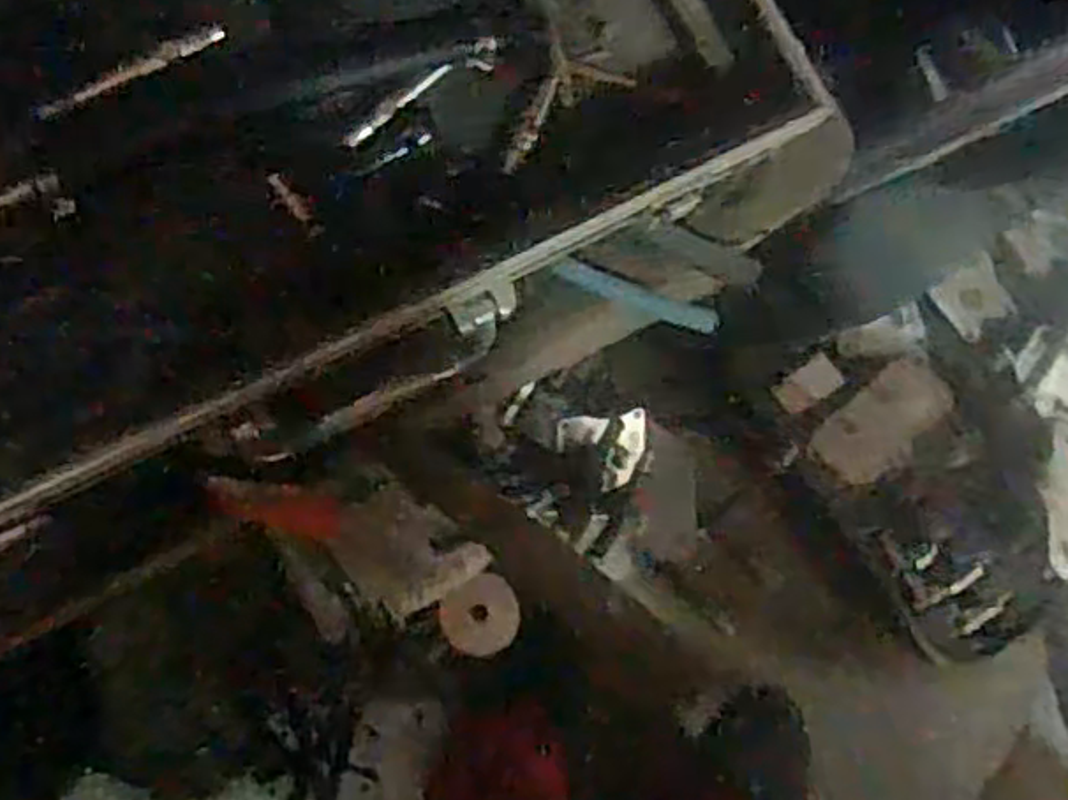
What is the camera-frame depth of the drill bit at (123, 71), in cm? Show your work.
Edges: (36, 116), (223, 28)
Physical size parallel to the image plane ≈ 8.6 cm
Size in the image = √((223 - 36)² + (116 - 28)²) = 207 px
Focal length ≈ 1090 px
Depth = focal length × physical size / size in the image = 1090 × 8.6 / 207 = 45.3 cm
